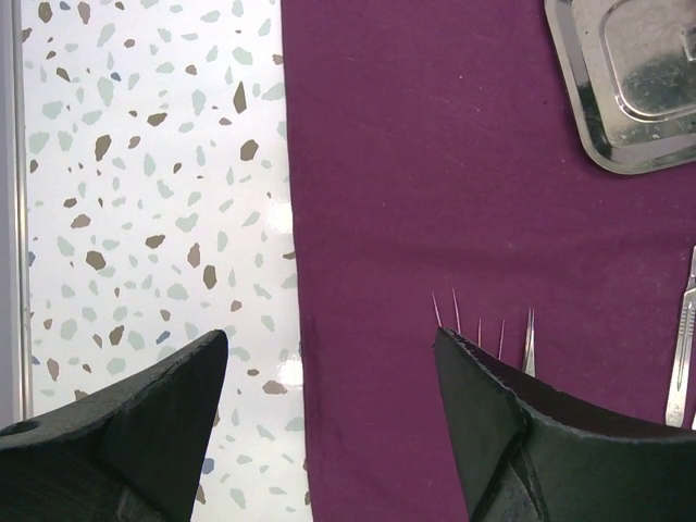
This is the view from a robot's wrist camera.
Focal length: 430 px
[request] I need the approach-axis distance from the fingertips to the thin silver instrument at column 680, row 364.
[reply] Estimated 0.065m.
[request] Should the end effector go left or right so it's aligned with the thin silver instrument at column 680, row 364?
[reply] It's right for the thin silver instrument at column 680, row 364.
